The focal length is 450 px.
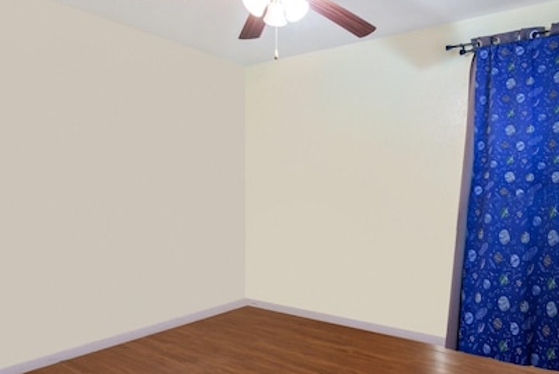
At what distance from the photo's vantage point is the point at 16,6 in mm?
3217

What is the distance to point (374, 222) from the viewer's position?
3807mm

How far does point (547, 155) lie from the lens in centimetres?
278

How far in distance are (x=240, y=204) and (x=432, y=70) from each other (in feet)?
7.70

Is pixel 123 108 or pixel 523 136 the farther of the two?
pixel 123 108

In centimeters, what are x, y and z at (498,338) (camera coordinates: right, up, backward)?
(152, -105, -295)

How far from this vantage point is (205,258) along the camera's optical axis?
4445 millimetres

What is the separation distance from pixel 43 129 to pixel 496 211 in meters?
3.17

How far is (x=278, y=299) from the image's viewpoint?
14.9 ft

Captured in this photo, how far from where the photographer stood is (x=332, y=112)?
4.12 m

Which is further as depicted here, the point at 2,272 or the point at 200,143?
the point at 200,143

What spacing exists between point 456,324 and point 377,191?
1.25 meters

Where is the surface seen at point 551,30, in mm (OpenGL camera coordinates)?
(1801, 1044, -2792)

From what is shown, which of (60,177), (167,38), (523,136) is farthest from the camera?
(167,38)

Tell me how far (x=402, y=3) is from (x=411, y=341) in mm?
2514

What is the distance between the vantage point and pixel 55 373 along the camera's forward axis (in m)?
3.17

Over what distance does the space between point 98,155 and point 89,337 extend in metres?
1.35

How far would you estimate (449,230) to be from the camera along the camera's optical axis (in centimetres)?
332

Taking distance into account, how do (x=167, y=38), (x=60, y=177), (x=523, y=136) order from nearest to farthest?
(x=523, y=136)
(x=60, y=177)
(x=167, y=38)

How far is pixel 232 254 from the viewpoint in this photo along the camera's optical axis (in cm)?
469

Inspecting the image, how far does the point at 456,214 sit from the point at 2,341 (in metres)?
3.16

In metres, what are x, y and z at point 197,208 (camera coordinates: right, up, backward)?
(-0.74, -0.20, -4.37)
